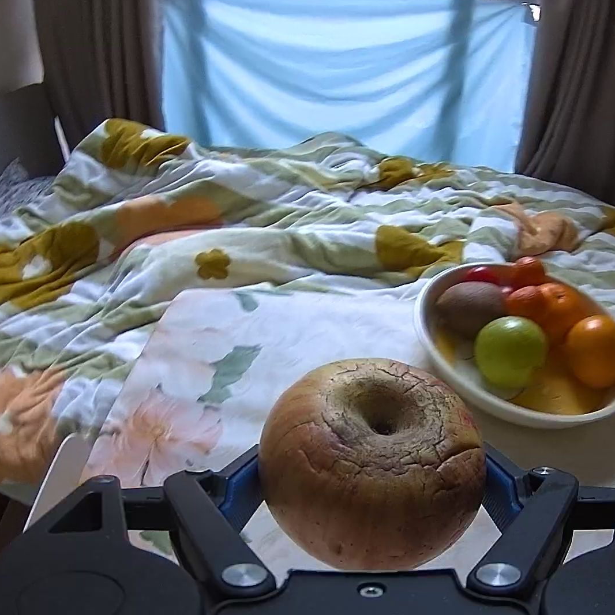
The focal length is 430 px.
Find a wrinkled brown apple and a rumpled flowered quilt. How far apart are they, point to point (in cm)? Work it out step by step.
Wrinkled brown apple: at (372, 464), depth ≈ 10.2 cm
Rumpled flowered quilt: at (199, 222), depth ≈ 82.1 cm
Difference across the image ≈ 46.9 cm
Depth difference = 82.1 − 10.2 = 71.9 cm
Total distance = √(difference across the image² + depth difference²) = √(46.9² + 71.9²) = 85.8 cm
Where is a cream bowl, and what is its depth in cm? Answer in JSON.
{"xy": [487, 407], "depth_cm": 28.5}
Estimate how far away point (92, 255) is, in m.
0.761
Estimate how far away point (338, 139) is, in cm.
121.4
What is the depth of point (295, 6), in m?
1.074
